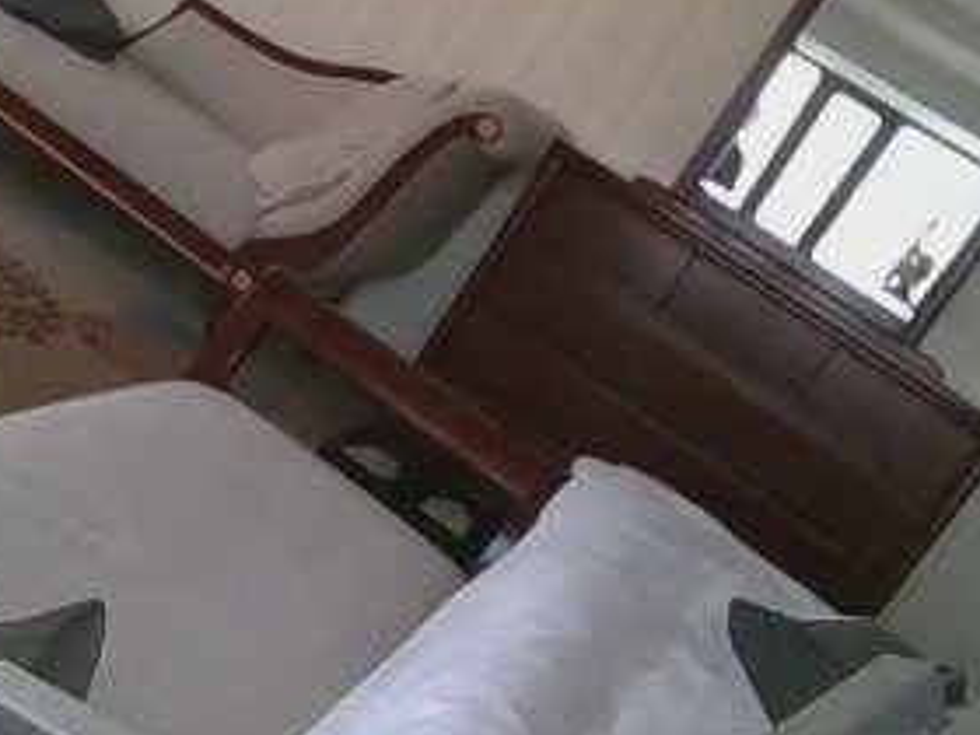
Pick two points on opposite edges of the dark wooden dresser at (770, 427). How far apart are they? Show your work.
True span ~ 113.4 cm
Opposite edges: (492, 250), (935, 532)
Apparent span = sqrt((935 - 492)**2 + (532 - 250)**2) = 525 px
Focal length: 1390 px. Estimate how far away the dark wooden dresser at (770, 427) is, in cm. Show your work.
Depth = focal length * true span / apparent span = 1390 * 113.4 / 525 = 300.2 cm
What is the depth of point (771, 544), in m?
3.036
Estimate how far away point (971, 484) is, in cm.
291.0
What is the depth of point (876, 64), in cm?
332.5
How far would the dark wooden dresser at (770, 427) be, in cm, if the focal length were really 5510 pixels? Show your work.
Depth = focal length * true span / apparent span = 5510 * 113.4 / 525 = 1190.2 cm
